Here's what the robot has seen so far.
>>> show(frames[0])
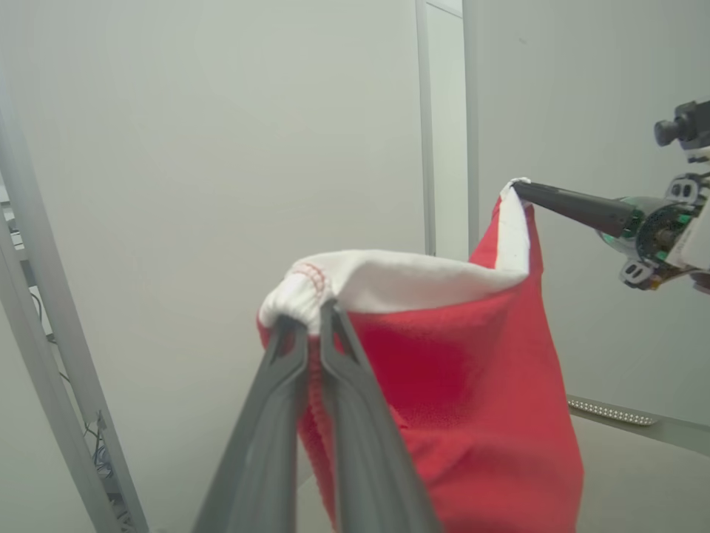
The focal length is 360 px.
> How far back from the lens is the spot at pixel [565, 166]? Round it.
86 centimeters or so.
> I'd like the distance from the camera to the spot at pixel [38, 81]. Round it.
Looks like 38 centimeters.
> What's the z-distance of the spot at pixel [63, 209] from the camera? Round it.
Roughly 41 centimeters.
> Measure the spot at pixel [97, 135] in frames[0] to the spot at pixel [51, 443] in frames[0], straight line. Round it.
Around 41 centimeters, point to point.
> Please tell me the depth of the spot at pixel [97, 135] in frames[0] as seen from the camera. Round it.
Close to 43 centimeters.
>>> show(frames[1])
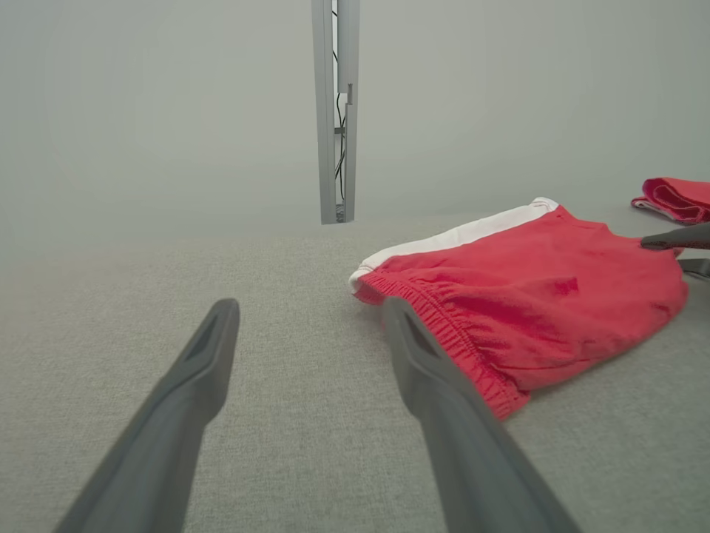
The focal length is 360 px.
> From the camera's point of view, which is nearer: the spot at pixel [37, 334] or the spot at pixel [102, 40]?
The spot at pixel [37, 334] is in front.
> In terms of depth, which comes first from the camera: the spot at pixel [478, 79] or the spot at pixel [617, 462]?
The spot at pixel [617, 462], by the look of it.
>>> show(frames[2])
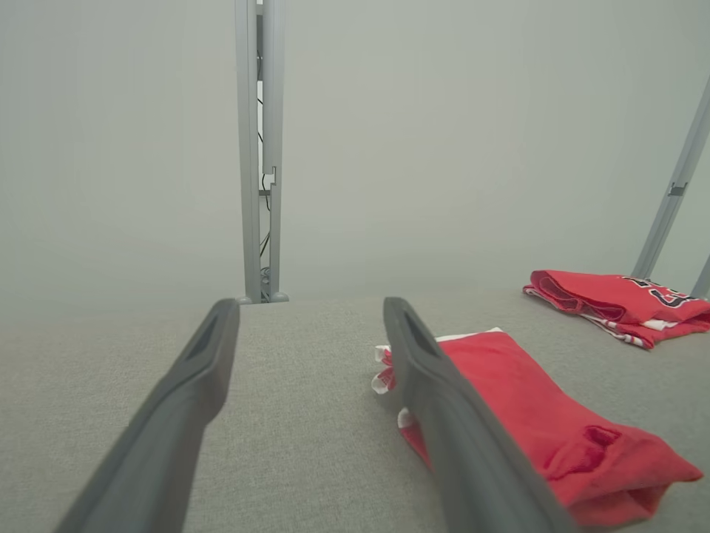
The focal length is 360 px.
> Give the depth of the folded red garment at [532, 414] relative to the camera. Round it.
Looks like 25 centimeters.
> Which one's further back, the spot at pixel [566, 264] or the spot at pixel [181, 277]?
The spot at pixel [566, 264] is further away.
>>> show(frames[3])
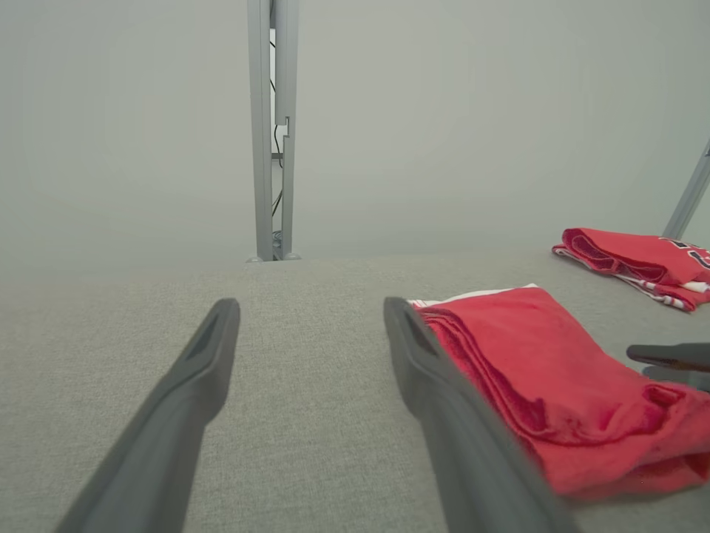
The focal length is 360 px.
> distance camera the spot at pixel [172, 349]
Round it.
26 centimeters from the camera.
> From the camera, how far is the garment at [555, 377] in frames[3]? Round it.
Close to 20 centimeters.
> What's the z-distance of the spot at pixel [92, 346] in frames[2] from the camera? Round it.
Around 33 centimeters.
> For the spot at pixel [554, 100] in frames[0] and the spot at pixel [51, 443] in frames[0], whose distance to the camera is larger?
The more distant is the spot at pixel [554, 100] in frames[0].
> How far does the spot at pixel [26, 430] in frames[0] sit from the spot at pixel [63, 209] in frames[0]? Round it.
roughly 28 centimeters
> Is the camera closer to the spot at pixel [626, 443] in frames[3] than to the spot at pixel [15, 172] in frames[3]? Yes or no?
Yes.
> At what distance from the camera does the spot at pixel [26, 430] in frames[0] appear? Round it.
Maybe 39 centimeters.
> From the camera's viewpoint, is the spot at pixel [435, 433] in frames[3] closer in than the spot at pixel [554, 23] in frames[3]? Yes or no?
Yes.
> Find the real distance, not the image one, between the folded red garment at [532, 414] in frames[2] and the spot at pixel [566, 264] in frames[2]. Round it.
Best guess: 84 centimeters.
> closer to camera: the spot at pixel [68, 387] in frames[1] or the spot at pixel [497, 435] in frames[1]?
Pretty sure it's the spot at pixel [497, 435] in frames[1].
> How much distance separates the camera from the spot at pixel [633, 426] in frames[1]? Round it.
About 21 centimeters from the camera.
